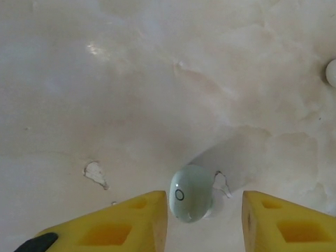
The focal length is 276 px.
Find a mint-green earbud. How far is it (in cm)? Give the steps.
Pixel: (191, 193)
Edges: (189, 223), (192, 165)
Apparent size = sqrt((192 - 189)^2 + (223 - 165)^2) = 58 px
Actual size ≈ 2.0 cm
Distance = focal length * actual size / apparent size = 276 * 2.0 / 58 = 9.5 cm
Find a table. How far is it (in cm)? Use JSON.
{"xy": [119, 35], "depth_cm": 8.2}
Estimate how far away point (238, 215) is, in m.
0.128
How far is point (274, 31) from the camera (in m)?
0.108
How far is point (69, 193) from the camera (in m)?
0.089
